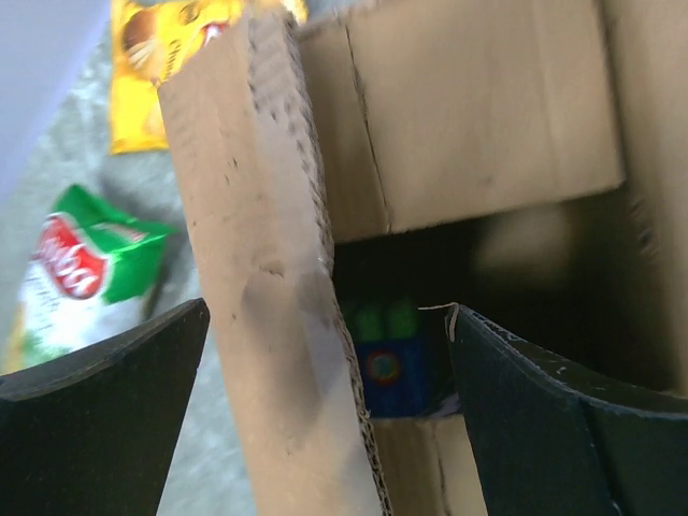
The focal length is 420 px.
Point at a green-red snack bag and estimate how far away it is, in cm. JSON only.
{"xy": [94, 266], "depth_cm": 36.5}
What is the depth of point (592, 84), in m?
0.143
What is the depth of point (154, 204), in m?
0.458
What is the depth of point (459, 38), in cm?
15.1
